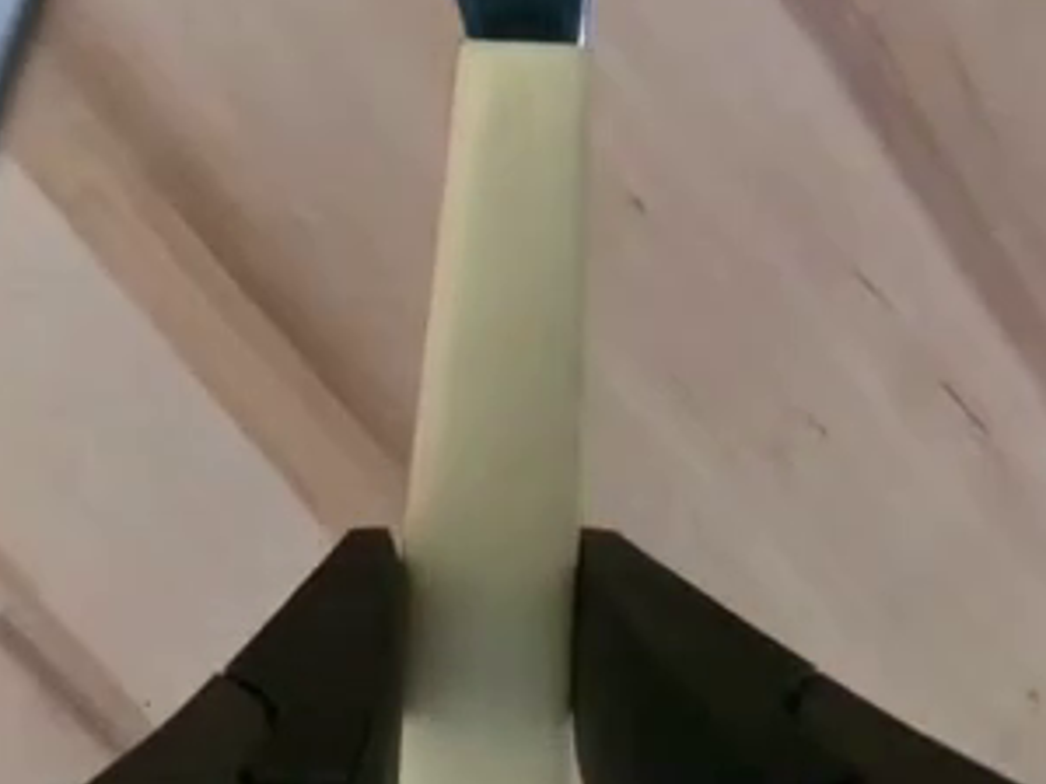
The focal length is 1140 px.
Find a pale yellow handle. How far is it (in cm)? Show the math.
Location: (495, 502)
Edges: (403, 526), (575, 532)
Span in the image = sqrt((575 - 403)^2 + (532 - 526)^2) = 172 px
Real span: about 1.4 cm
Distance from the camera = focal length * real span / span in the image = 1140 * 1.4 / 172 = 9.3 cm
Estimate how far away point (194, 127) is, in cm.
15.4
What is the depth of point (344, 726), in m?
0.068
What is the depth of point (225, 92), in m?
0.152
